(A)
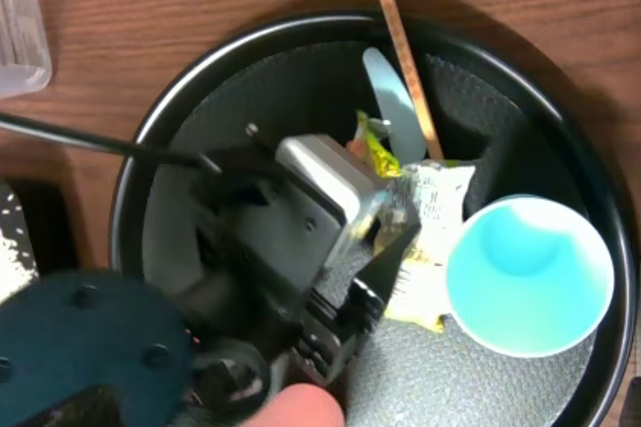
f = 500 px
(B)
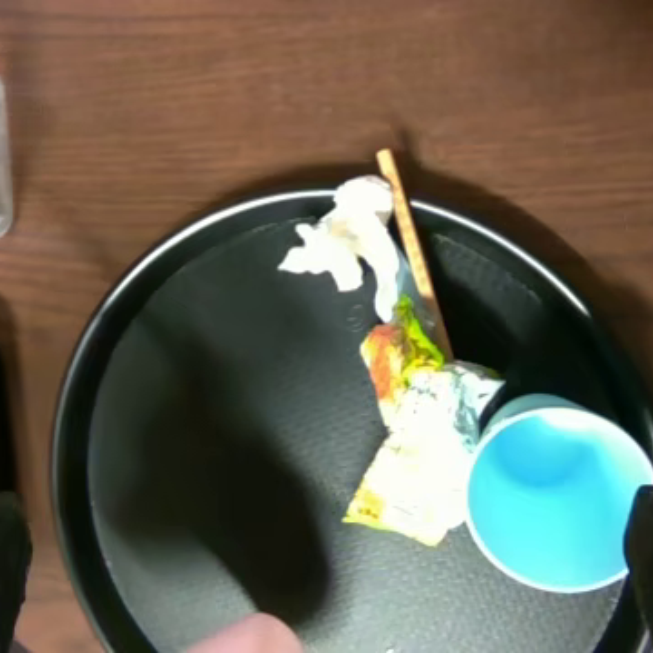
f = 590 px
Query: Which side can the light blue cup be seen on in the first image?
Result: right
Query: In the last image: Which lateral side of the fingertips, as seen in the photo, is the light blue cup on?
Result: right
